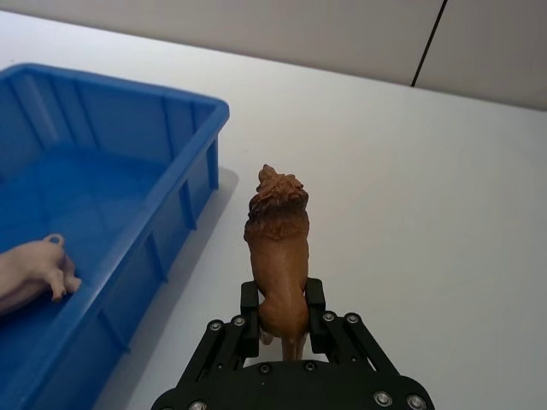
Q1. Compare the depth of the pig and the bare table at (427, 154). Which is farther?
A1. the bare table

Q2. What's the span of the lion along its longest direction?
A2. approx. 7.9 centimetres

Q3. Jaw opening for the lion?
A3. approx. 2.9 centimetres

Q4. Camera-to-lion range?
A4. approx. 16.7 centimetres

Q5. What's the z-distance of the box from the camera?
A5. approx. 21.0 centimetres

